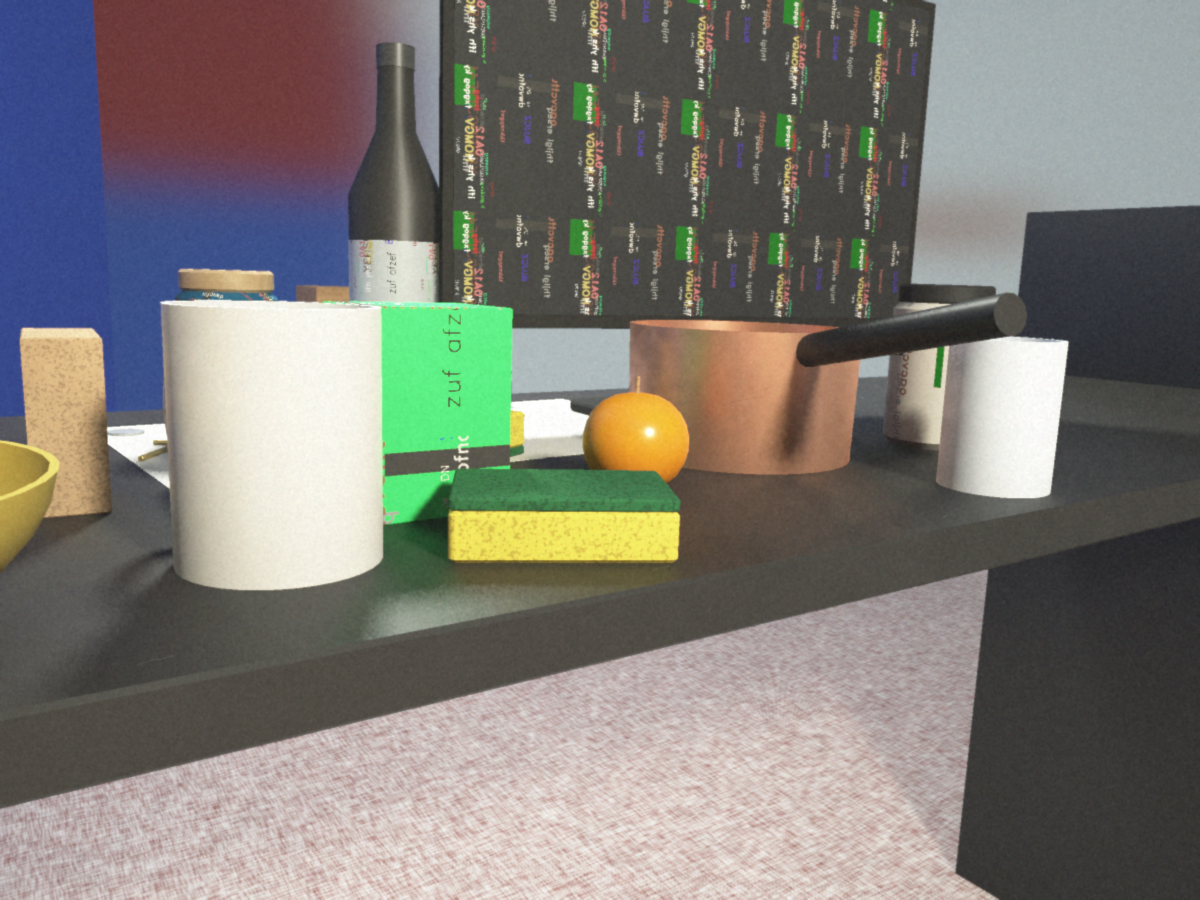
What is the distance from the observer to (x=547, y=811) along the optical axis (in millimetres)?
1909

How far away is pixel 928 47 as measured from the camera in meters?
0.98

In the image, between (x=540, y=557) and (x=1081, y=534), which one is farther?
(x=1081, y=534)

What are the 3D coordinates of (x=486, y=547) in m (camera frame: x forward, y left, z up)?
(0.420, 0.050, -0.043)

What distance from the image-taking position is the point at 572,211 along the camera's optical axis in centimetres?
80.2

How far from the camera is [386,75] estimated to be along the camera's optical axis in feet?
2.44

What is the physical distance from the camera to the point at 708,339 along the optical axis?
62.8 cm

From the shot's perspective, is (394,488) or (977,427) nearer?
(394,488)

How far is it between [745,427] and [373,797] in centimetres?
159.5

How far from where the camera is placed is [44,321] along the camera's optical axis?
4.87 metres

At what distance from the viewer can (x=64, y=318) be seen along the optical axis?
502.0cm

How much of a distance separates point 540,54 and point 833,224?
352 mm

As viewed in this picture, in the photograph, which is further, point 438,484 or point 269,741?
point 438,484

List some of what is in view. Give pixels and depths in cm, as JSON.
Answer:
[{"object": "pot", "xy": [788, 379], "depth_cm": 62.8}, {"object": "mug", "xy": [273, 441], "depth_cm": 36.9}]

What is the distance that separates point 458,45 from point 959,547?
51.8 centimetres

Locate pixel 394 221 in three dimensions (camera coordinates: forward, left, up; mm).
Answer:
(739, 160, 178)

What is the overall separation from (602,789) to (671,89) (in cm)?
155.7

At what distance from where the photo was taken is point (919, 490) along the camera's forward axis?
607 millimetres
